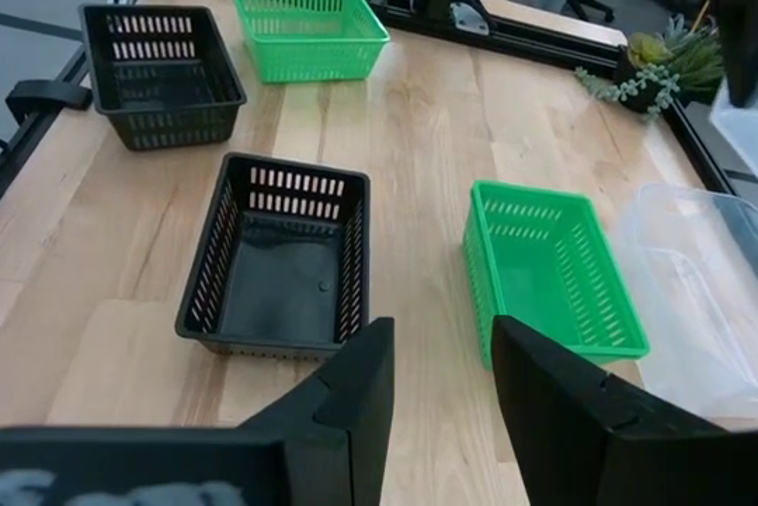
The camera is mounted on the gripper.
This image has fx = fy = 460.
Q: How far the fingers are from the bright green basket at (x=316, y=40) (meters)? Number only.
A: 0.424
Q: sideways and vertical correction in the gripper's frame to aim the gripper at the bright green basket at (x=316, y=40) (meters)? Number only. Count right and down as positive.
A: (-0.094, -0.097)
